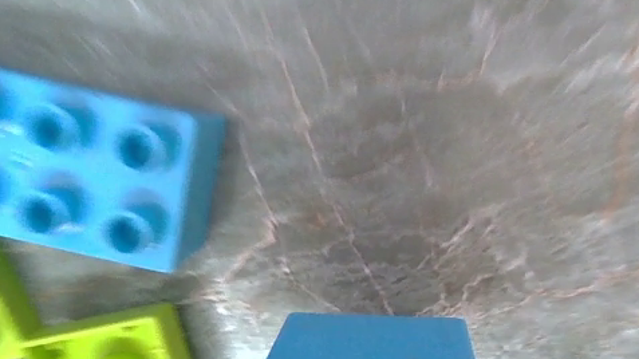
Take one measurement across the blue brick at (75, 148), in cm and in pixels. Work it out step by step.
Physical span ≈ 3.1 cm
Edges: (55, 247), (88, 90)
Apparent span = √((88 − 55)² + (247 − 90)²) = 160 px
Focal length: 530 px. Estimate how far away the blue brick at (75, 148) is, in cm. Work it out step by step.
Distance from the camera = focal length × physical span ÷ apparent span = 530 × 3.1 ÷ 160 = 10.3 cm
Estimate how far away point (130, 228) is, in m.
0.103
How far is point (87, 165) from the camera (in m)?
0.098
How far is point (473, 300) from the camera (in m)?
0.124
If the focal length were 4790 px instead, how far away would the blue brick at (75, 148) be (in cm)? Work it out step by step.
Distance from the camera = focal length × physical span ÷ apparent span = 4790 × 3.1 ÷ 160 = 92.8 cm
